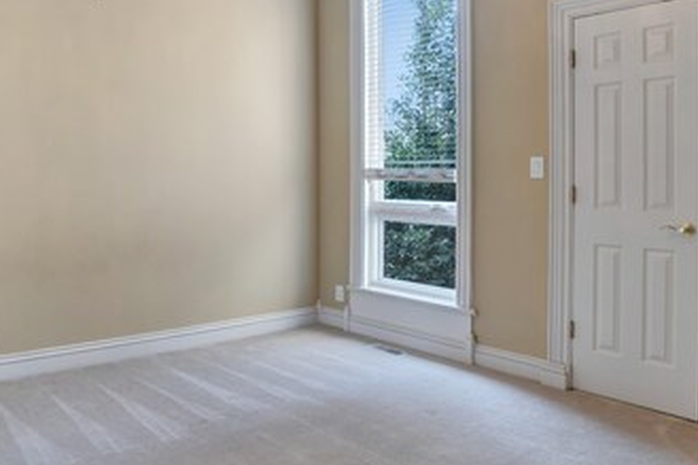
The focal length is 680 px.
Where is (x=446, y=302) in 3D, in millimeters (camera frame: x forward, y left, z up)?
(4644, -592, -431)

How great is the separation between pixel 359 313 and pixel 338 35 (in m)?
2.08

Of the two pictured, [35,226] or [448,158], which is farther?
[448,158]

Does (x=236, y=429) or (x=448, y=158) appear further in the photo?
(x=448, y=158)

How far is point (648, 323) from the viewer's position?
3.82 m

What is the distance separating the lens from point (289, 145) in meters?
5.16

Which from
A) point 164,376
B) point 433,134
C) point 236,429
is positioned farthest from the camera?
point 433,134

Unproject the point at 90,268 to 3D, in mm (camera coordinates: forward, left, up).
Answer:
(4022, 1588, -227)

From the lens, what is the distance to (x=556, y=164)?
404 centimetres

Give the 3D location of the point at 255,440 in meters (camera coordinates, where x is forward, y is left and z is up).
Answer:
(3.14, 0.43, -0.92)

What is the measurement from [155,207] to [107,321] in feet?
2.58

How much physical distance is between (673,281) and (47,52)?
355 centimetres

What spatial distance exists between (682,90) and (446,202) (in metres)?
1.53

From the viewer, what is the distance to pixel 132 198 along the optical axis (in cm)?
420

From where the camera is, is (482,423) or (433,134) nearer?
(482,423)

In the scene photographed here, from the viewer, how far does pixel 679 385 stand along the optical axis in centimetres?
373

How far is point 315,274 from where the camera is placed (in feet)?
17.9

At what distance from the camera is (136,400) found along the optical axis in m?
3.52

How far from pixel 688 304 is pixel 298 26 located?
311cm

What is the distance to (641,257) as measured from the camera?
3.82 m

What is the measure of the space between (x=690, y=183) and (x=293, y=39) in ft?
9.18

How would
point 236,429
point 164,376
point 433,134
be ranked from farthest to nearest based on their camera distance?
1. point 433,134
2. point 164,376
3. point 236,429

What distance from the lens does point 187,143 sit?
4.48 metres
